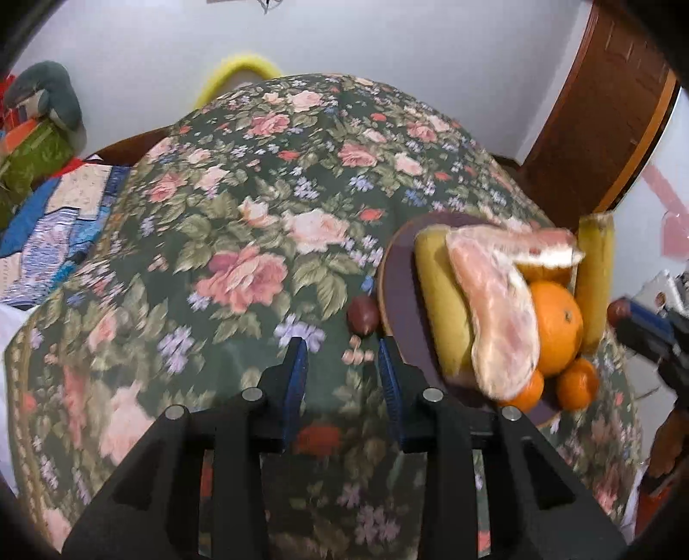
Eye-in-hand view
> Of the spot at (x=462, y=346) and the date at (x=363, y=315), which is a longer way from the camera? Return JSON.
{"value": "date at (x=363, y=315)"}
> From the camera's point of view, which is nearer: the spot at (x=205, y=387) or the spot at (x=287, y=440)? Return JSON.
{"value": "spot at (x=287, y=440)"}
